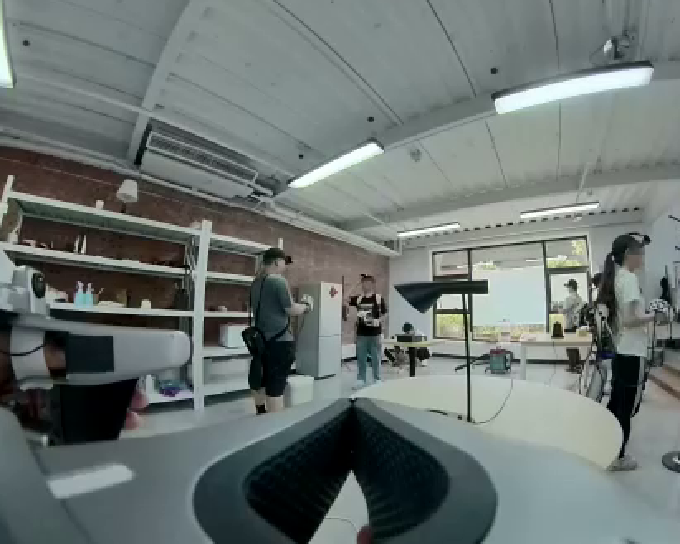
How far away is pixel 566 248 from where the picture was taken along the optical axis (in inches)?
143.65

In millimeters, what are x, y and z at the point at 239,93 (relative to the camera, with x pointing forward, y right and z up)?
(1744, -840, 1460)

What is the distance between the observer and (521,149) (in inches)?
83.99

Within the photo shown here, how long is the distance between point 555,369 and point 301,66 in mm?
5077

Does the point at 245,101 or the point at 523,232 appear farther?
the point at 523,232

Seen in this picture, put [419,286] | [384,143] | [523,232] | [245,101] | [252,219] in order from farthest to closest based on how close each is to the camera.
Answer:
[523,232] > [252,219] > [384,143] > [245,101] > [419,286]

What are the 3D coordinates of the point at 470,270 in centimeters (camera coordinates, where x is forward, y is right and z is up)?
(480.8, 271.2, 4.2)

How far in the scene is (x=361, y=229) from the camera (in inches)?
180.36

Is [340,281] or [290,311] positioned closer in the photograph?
[290,311]

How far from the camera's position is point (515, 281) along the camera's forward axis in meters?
4.241

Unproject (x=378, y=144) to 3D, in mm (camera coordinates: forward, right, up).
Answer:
(1907, 302, 1045)

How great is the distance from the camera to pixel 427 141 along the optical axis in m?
2.303

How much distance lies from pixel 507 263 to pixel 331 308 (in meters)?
3.585

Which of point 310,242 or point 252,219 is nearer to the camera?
point 252,219

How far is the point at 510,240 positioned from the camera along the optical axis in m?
4.249

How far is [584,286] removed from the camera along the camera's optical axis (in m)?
3.382

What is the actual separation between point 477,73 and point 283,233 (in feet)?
10.460

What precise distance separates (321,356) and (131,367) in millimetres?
3490

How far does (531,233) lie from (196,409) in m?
5.748

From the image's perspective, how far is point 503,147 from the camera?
2.171 metres

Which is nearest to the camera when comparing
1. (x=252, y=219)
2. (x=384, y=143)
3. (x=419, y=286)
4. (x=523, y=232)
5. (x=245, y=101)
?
(x=419, y=286)

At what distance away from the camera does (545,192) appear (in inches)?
101.72

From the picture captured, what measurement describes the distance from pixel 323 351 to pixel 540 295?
13.450 feet
